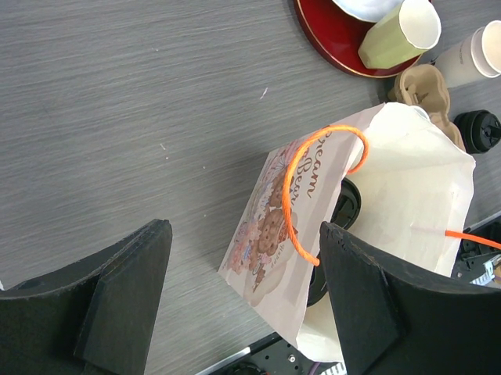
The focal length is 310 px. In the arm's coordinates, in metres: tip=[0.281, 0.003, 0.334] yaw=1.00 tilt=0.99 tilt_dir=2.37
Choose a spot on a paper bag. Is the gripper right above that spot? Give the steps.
Paper bag: at (415, 179)
Where the gripper would land: (182, 217)
Error right in the picture ~ 0.225 m
Error up in the picture ~ 0.042 m
Picture right, in the arm's axes = (cos(yaw), sin(yaw)) = (cos(1.00), sin(1.00)) = (0.540, 0.841)
Picture up, in the arm's axes = (-sin(yaw), cos(yaw)) = (-0.841, 0.540)
Move = error right * picture right + error up * picture up = 0.225 * (0.540, 0.841) + 0.042 * (-0.841, 0.540) = (0.086, 0.212) m
Target = tip + move = (0.281, 0.003) + (0.086, 0.212) = (0.367, 0.215) m
Length of the move = sqrt(0.086**2 + 0.212**2) = 0.229 m
Lined up (within 0.02 m)? 0.229 >= 0.02, so no
